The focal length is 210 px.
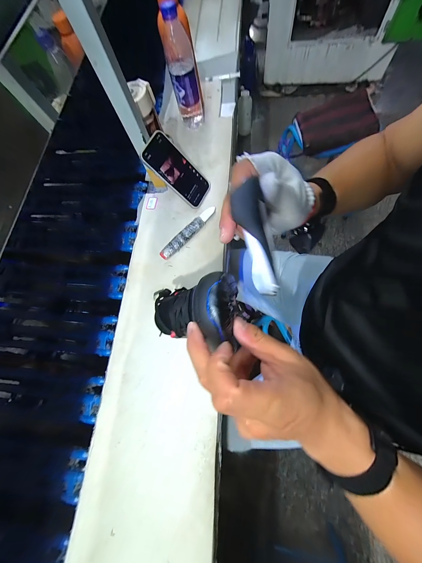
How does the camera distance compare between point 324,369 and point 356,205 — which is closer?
point 324,369

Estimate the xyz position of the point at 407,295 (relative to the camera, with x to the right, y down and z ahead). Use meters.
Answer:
(0.196, 0.014, 0.213)

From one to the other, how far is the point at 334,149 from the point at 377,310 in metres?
0.79

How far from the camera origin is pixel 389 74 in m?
1.40

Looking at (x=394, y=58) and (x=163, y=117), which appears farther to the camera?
(x=394, y=58)

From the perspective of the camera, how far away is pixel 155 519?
1.134 feet

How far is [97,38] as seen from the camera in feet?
0.97

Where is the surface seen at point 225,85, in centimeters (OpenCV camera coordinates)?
(4.6, -60.6, 66.3)

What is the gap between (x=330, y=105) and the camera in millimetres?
850

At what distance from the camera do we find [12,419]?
1.795 ft

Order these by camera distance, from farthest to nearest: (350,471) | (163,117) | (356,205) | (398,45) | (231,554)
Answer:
(398,45), (231,554), (163,117), (356,205), (350,471)

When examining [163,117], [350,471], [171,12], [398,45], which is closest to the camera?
[350,471]

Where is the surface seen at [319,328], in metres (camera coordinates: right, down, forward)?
(0.178, 0.077, 0.353)

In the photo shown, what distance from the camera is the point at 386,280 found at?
0.773 feet

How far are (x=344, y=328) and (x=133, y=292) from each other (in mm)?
401

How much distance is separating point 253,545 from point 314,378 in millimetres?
1180

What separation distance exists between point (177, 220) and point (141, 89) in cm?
25.3

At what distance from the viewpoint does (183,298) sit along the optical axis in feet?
0.93

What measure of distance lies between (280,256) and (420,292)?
38.7cm

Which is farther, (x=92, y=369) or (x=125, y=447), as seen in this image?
(x=92, y=369)

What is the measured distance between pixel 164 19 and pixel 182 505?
0.89 m

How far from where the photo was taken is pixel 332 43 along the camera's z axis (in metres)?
1.29

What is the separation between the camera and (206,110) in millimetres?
638
